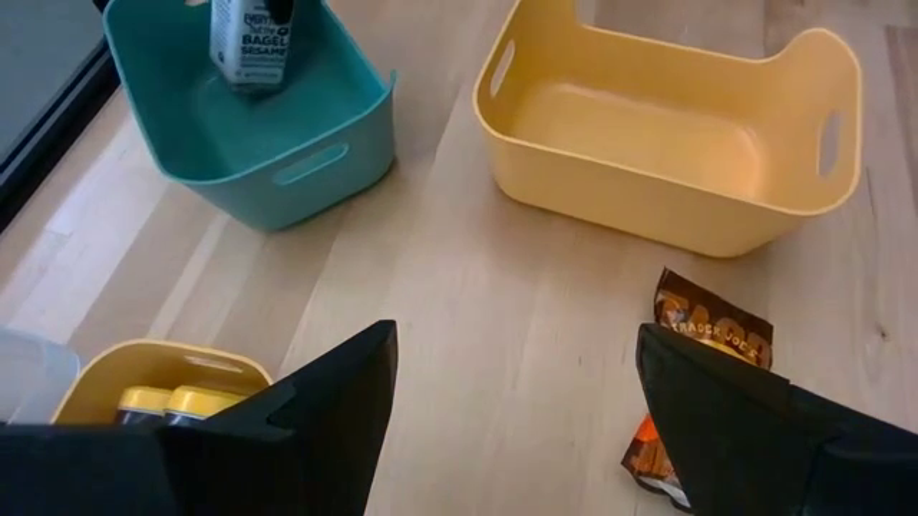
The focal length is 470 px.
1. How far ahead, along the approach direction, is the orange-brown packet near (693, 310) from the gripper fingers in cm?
14.9
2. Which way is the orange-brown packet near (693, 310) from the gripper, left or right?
right
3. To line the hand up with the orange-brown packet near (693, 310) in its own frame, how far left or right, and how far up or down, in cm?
right 12.4 and down 6.3
